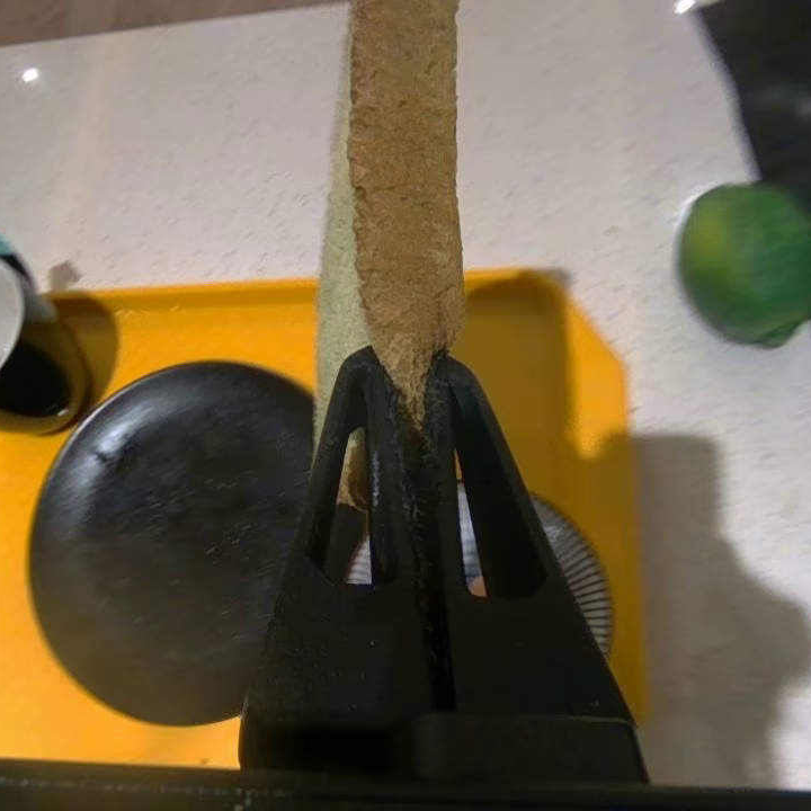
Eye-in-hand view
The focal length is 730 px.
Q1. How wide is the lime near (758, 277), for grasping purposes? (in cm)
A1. 8.3 cm

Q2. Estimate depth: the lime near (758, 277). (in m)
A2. 0.360 m

